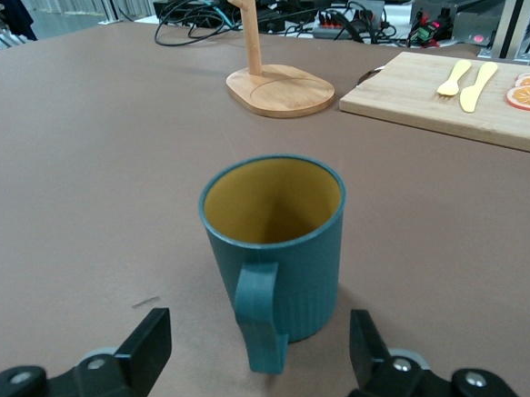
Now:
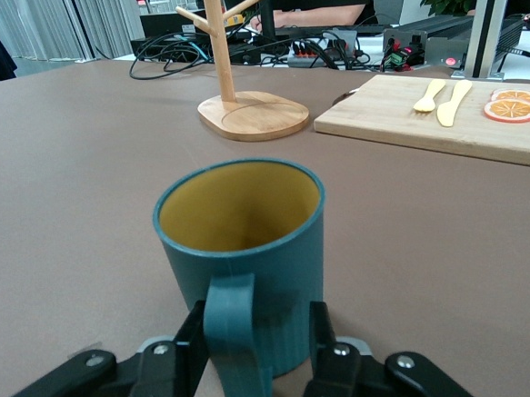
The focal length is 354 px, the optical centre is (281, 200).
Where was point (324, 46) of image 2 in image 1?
[350, 18]
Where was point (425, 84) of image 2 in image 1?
[450, 65]
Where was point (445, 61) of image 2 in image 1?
[472, 37]
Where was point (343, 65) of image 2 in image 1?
[368, 38]
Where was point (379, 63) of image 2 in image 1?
[405, 37]
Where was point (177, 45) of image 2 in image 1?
[201, 10]
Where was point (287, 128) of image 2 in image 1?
[314, 106]
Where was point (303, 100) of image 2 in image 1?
[328, 76]
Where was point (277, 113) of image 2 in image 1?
[304, 89]
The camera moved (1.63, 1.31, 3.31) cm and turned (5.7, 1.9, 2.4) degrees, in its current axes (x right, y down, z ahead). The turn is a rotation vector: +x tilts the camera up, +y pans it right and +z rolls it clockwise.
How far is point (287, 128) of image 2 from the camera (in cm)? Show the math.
In image 1: (314, 106)
Lens distortion: small
Without the rotation = (314, 106) rotated by (-5.7, -1.9, -2.4) degrees = (298, 142)
Shift in y = 142 − 128 = 14 px
Pixels from centre = 142 − 200 = -58 px
Depth = (focal length × move down − pixels from centre × move ahead) / shift = (354 × 1.31 − (-58) × 3.31) / 14 = (463.74 − (-191.98)) / 14 = 655.72 / 14 = 46.8 cm
